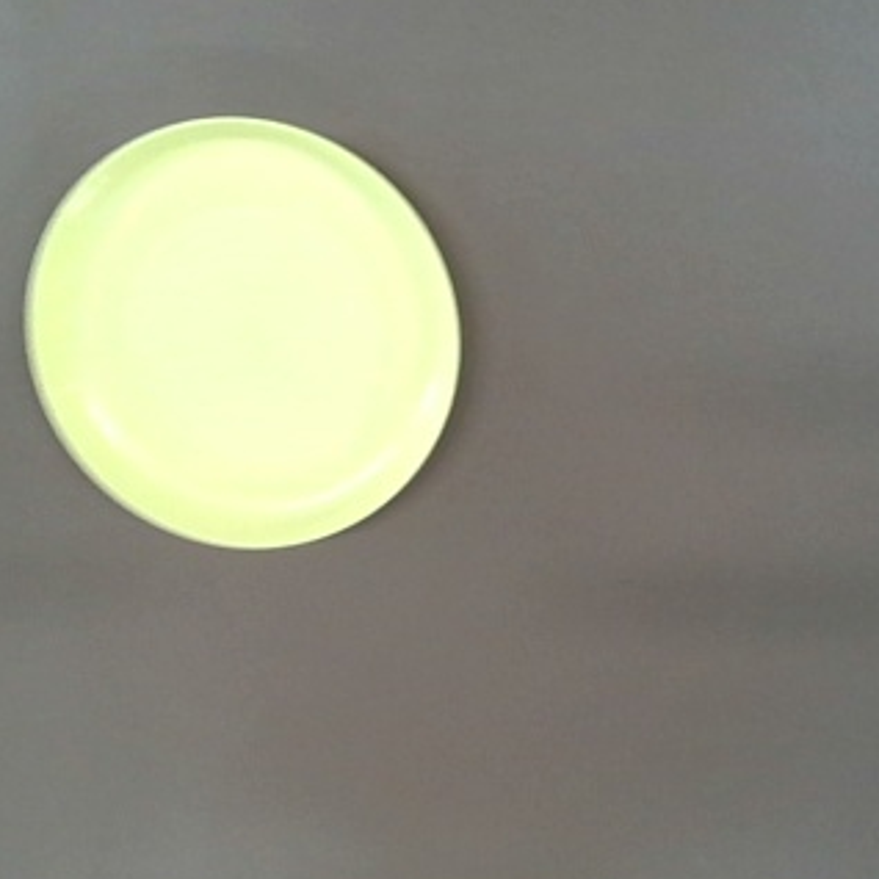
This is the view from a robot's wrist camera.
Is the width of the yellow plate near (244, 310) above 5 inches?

Yes

